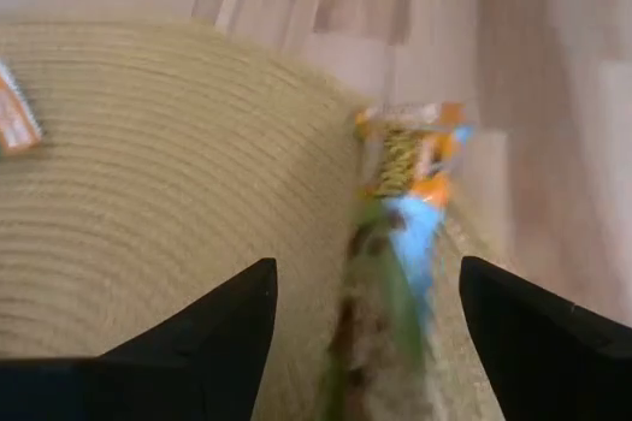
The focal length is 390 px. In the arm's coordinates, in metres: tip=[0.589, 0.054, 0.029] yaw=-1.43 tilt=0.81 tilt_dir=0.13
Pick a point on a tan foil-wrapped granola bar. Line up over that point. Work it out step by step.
Tan foil-wrapped granola bar: pixel (403, 205)
Where the gripper would land: (371, 272)
Error right in the picture: about 0.010 m
Error up in the picture: about 0.021 m
Picture right, in the arm's axes = (cos(yaw), sin(yaw)) = (cos(-1.43), sin(-1.43)) = (0.140, -0.990)
Picture up, in the arm's axes = (-sin(yaw), cos(yaw)) = (0.990, 0.140)
Move = error right * picture right + error up * picture up = 0.010 * (0.140, -0.990) + 0.021 * (0.990, 0.140) = (0.022, -0.007) m
New position = tip + move = (0.589, 0.054) + (0.022, -0.007) = (0.611, 0.047) m
Distance to move = sqrt(0.022^2 + (-0.007)^2) = 0.023 m
Already lined up (within 0.02 m)? 0.023 >= 0.02, so no
